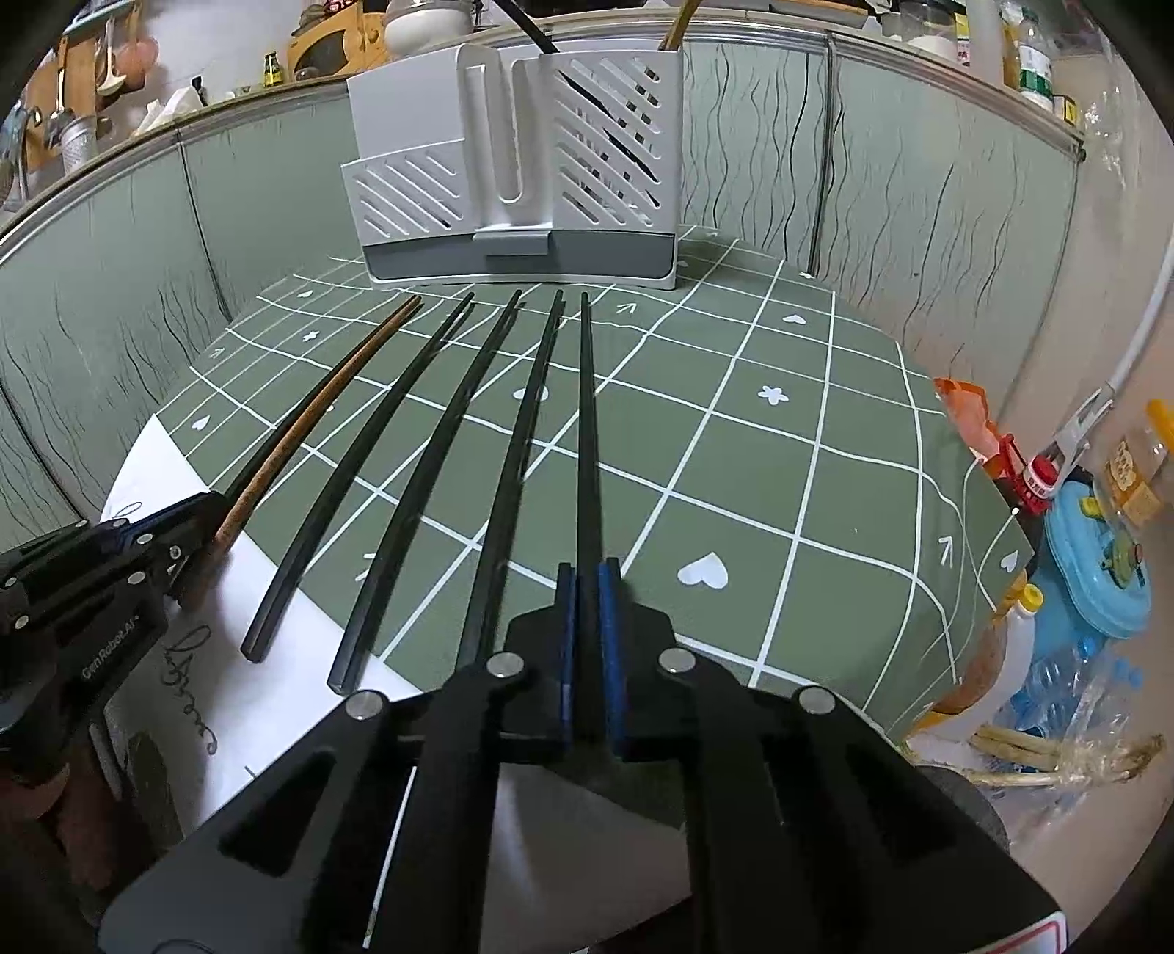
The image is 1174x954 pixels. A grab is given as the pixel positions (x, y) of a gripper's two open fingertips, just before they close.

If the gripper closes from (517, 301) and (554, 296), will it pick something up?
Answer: No

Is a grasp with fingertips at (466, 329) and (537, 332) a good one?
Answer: Yes

